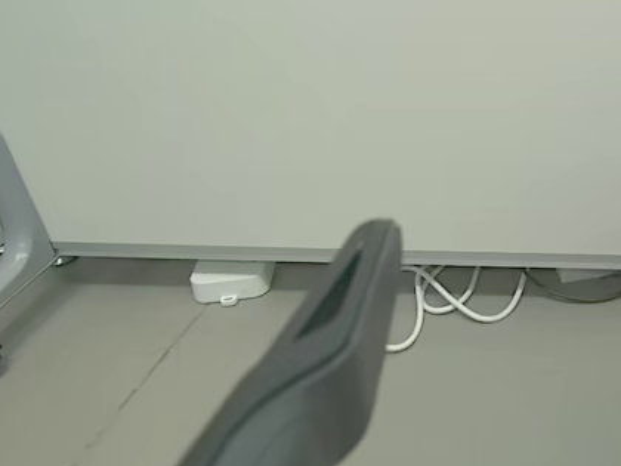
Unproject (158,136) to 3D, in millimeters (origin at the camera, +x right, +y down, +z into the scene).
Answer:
(-161, -109, 894)

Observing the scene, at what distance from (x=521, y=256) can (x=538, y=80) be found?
219 mm

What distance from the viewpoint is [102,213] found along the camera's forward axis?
0.991m

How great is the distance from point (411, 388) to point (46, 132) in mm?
509

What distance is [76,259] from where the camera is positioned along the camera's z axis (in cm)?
115.2

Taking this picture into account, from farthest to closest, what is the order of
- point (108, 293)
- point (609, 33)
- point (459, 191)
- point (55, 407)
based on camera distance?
point (108, 293) > point (55, 407) > point (459, 191) > point (609, 33)

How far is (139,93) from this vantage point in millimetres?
868

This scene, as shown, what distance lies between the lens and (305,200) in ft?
2.864

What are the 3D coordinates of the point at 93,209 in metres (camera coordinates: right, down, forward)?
(-0.249, -0.030, 0.991)

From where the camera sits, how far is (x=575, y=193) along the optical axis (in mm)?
742

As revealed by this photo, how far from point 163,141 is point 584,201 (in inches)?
18.68

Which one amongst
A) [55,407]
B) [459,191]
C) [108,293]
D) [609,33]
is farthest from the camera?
[108,293]

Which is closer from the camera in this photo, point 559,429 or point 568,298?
point 559,429

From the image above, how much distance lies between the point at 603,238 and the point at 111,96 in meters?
0.561

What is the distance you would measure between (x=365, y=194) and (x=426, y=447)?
286mm

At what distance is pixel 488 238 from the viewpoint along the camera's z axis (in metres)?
0.815

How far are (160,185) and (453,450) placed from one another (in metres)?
0.464

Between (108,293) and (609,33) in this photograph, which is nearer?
(609,33)

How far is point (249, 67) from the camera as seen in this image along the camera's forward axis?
2.627 feet

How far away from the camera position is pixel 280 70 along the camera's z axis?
0.789m

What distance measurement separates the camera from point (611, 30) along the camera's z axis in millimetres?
632

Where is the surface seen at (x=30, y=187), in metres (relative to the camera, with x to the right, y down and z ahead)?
(-0.322, -0.057, 1.005)

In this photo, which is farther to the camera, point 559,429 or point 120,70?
point 120,70
